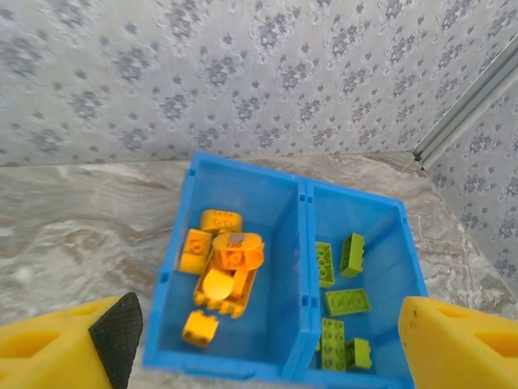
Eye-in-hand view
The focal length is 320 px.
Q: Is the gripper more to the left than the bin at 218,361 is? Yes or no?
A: no
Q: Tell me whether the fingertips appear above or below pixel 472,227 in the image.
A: below
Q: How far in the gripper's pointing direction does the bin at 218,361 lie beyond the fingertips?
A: ~147 mm
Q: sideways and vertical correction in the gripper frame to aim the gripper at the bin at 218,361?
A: 49 mm left / 219 mm down
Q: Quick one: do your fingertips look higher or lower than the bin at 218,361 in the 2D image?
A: higher
